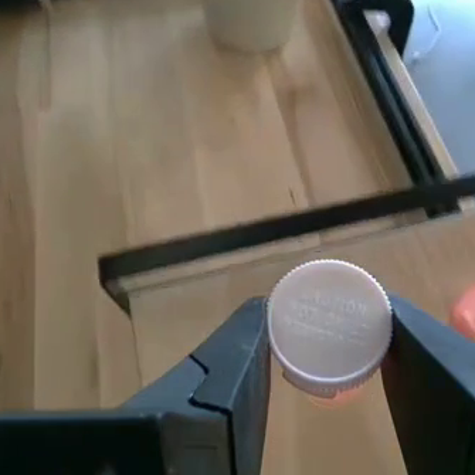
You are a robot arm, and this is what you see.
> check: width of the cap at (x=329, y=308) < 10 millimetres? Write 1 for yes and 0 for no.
0
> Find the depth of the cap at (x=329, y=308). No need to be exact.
Roughly 95 millimetres
